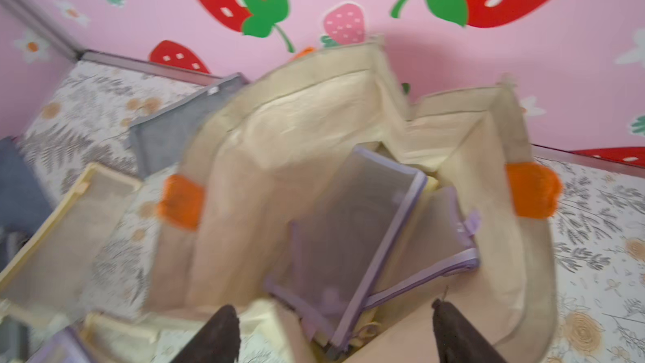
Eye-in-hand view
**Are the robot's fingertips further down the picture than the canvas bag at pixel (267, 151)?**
Yes.

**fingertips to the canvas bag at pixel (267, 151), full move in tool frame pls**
8cm left / 4cm down / 23cm forward.

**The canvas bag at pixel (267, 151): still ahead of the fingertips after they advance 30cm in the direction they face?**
No.

